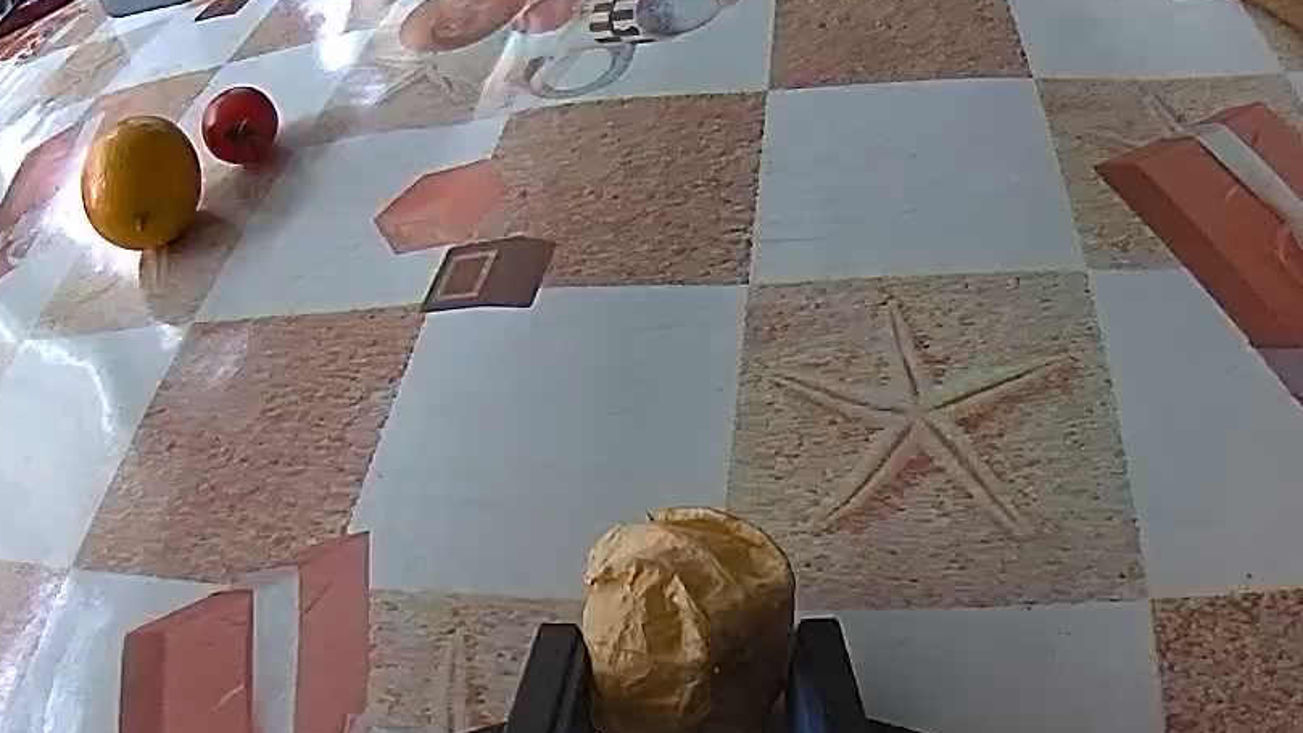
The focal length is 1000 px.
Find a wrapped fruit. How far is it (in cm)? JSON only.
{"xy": [688, 641], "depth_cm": 10.3}
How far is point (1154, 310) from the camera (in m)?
0.160
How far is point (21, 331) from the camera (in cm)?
22.2
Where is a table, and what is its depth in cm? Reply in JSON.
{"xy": [348, 21], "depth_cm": 30.1}
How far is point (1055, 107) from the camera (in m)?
0.203
